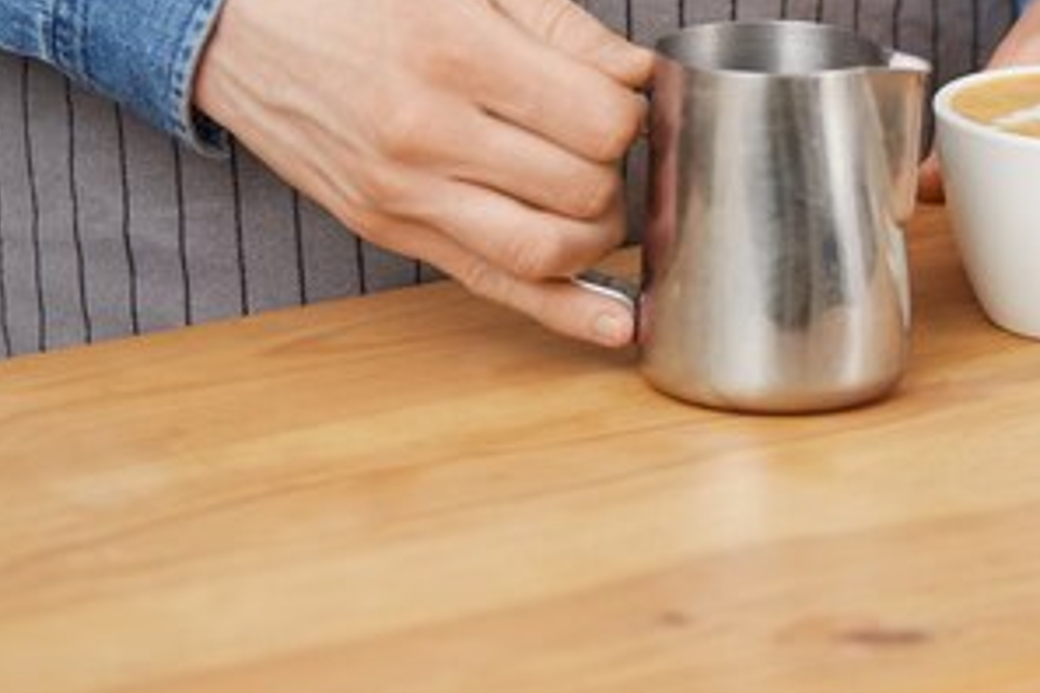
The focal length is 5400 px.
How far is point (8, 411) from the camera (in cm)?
160.8
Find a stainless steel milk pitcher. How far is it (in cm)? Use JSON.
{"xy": [779, 215], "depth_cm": 159.0}
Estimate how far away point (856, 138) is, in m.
1.591
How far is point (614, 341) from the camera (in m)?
1.632
